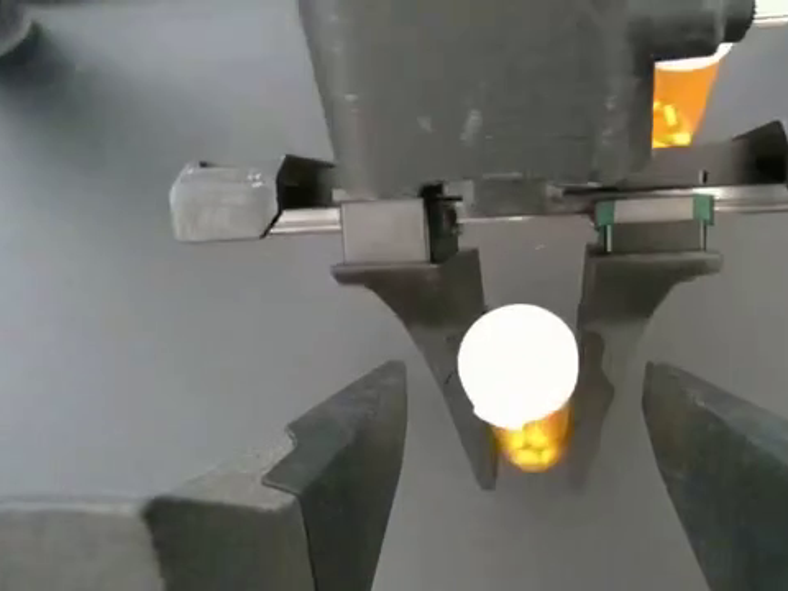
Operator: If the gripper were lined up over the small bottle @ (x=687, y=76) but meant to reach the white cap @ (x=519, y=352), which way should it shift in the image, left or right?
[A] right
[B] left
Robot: B
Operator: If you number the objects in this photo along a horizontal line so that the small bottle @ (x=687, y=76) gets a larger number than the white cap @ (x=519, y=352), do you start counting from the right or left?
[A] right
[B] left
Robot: B
